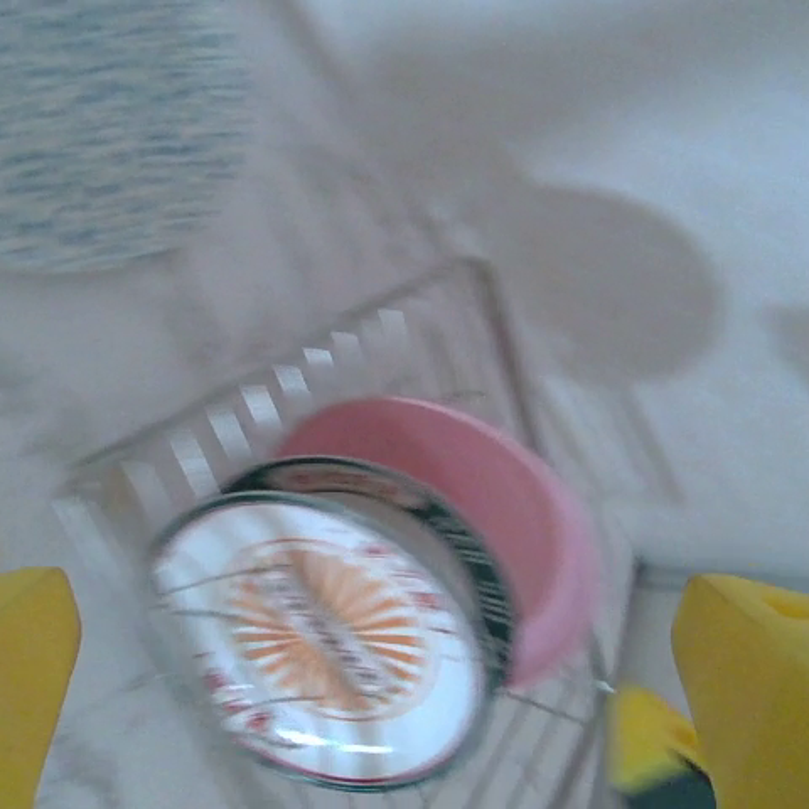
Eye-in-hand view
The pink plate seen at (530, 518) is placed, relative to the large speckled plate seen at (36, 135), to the right in this shot.
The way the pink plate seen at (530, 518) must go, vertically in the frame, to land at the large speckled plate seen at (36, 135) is up.
